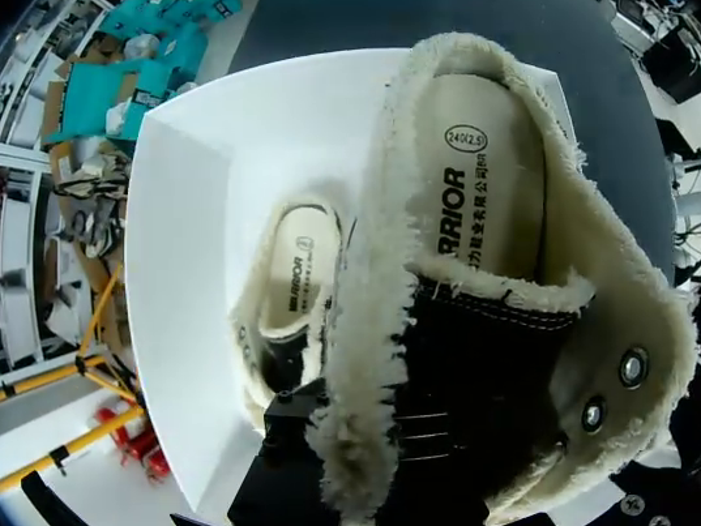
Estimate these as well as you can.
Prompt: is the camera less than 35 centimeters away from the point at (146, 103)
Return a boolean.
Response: false

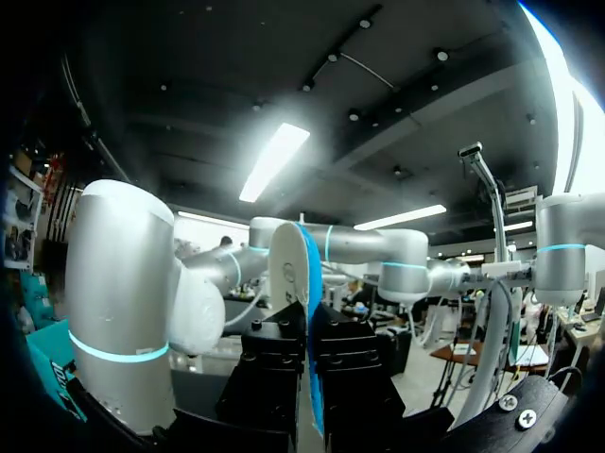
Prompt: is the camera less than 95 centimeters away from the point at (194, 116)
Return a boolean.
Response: false

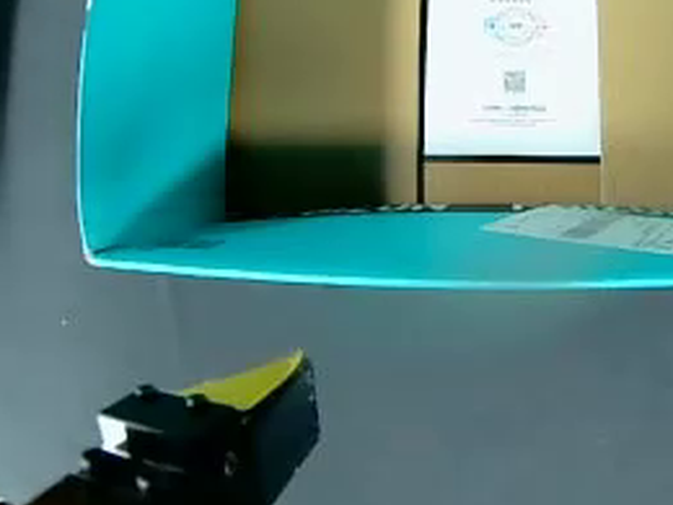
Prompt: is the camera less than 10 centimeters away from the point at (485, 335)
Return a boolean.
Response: false

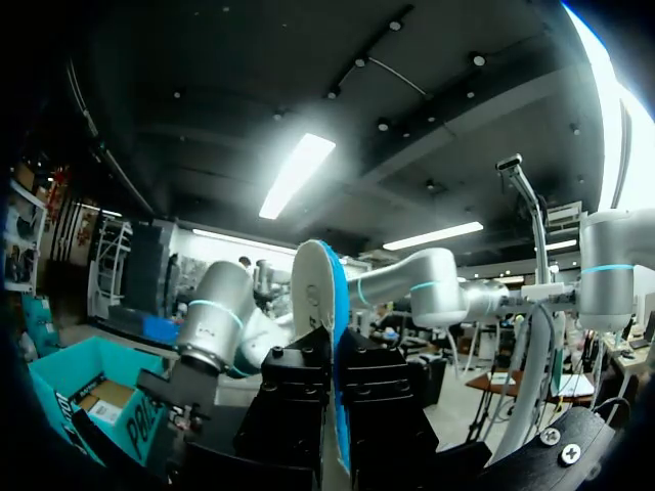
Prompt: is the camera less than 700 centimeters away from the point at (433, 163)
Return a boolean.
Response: true

